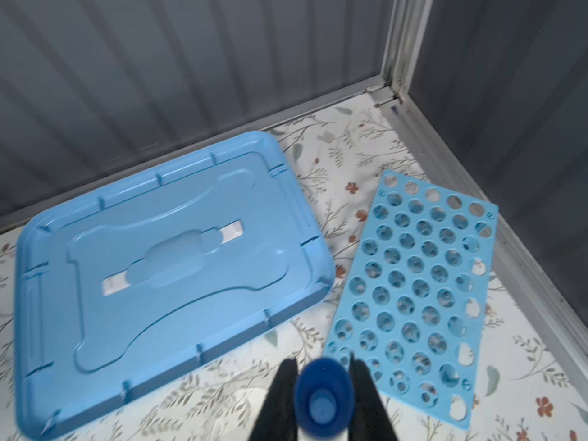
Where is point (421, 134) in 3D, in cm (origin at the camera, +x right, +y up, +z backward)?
(20.3, 12.8, -45.4)

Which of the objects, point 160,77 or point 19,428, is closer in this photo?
point 19,428

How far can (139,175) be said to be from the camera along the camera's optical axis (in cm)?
42.0

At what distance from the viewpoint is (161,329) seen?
0.350m

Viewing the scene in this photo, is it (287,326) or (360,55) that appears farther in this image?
(360,55)

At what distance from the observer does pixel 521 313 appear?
1.023 ft

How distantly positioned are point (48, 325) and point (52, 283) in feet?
0.148

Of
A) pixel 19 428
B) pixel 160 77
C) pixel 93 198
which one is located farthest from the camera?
pixel 93 198

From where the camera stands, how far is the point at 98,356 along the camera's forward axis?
346 millimetres

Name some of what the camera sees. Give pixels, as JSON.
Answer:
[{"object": "clear blue-capped test tube", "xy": [323, 400]}]

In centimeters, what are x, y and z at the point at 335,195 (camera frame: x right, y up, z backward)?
(5.6, 3.2, -39.6)

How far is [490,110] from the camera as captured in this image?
34.8cm

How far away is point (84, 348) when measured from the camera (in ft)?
1.153

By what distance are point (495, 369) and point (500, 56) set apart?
1.035 ft

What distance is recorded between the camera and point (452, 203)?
0.322 meters

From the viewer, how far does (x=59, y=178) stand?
45.0cm

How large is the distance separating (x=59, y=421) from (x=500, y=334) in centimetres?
45.0

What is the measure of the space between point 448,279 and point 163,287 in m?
0.308
